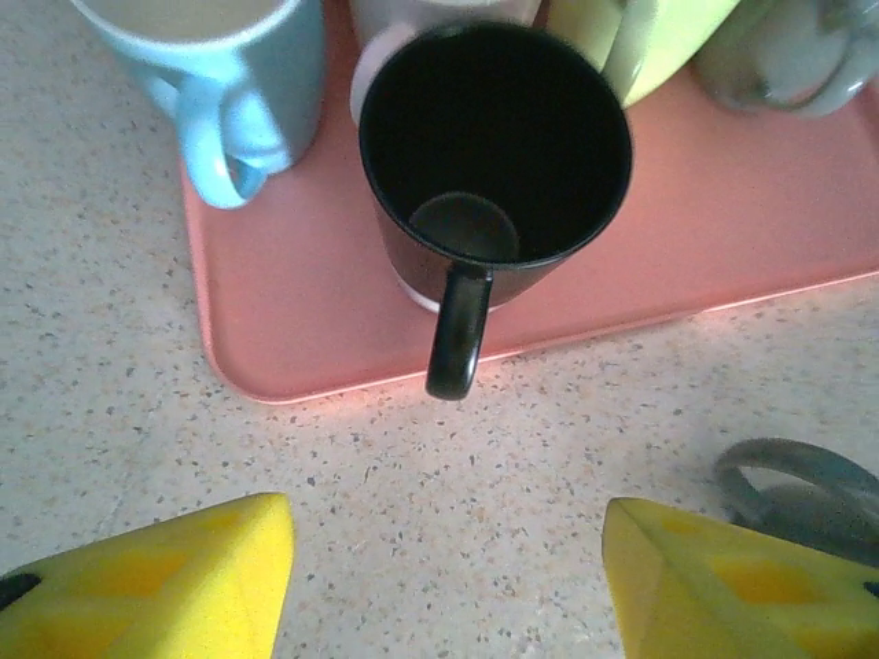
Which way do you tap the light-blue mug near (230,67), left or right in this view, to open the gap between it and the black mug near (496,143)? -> left
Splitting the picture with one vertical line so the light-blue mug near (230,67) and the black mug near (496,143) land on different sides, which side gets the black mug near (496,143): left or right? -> right
